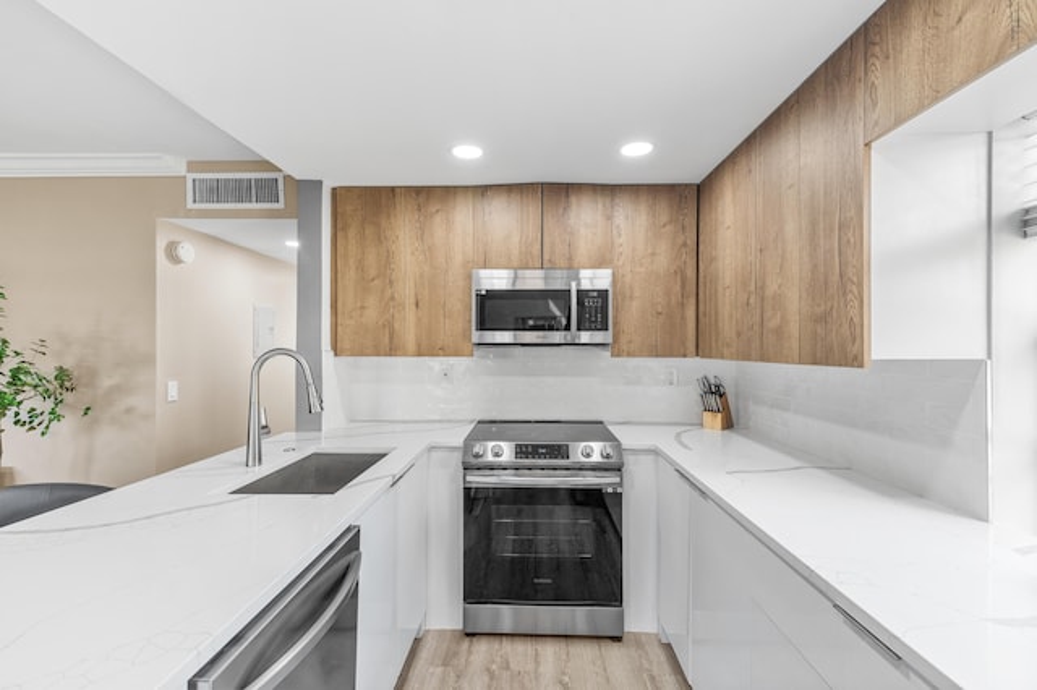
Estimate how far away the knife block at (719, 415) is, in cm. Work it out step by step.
Endpoints: (721, 395), (721, 430)
True span ≈ 19.4 cm
Span in the image = 430 - 395 = 35 px
Focal length ≈ 510 px
Distance from the camera = focal length × true span / span in the image = 510 × 19.4 / 35 = 282.7 cm
